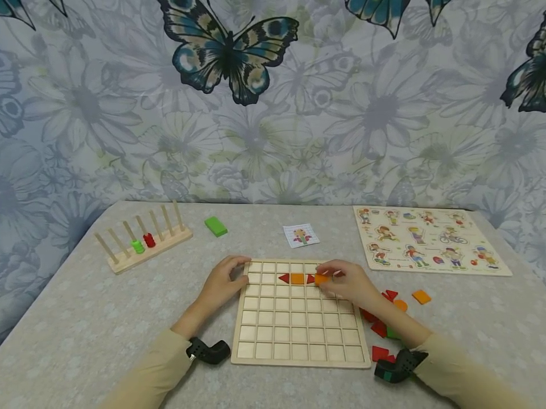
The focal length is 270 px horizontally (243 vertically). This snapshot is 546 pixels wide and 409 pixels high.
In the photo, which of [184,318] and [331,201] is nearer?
[184,318]

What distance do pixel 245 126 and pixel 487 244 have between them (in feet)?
2.023

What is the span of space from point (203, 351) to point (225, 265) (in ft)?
0.524

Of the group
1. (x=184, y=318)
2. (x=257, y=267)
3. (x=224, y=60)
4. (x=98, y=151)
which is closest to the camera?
(x=184, y=318)

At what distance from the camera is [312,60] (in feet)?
1.611

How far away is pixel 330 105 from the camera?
0.545 metres

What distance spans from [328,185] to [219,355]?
1.566ft

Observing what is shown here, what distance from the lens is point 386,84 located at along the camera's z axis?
0.511m

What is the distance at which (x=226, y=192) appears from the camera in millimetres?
745

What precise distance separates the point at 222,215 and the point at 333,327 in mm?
382

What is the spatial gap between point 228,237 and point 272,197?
17.7 centimetres

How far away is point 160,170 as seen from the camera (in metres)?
0.662

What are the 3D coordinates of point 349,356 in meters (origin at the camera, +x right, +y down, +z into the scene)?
(0.122, 0.271, 0.438)

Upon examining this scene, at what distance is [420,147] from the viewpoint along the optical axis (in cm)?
60.7

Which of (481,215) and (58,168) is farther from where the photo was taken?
(481,215)

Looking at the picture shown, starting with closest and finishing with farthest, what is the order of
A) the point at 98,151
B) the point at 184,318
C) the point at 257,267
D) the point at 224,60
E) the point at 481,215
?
the point at 184,318
the point at 224,60
the point at 257,267
the point at 98,151
the point at 481,215

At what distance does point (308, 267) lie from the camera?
0.574 m

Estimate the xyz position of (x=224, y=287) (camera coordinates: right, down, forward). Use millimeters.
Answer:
(-87, 167, 491)

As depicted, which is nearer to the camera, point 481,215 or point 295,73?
point 295,73

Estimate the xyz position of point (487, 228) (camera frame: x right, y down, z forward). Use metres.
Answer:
(0.518, 0.066, 0.662)

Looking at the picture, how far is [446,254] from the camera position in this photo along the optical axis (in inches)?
23.63

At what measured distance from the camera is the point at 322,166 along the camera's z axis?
66.1cm

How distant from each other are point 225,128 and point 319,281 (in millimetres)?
407
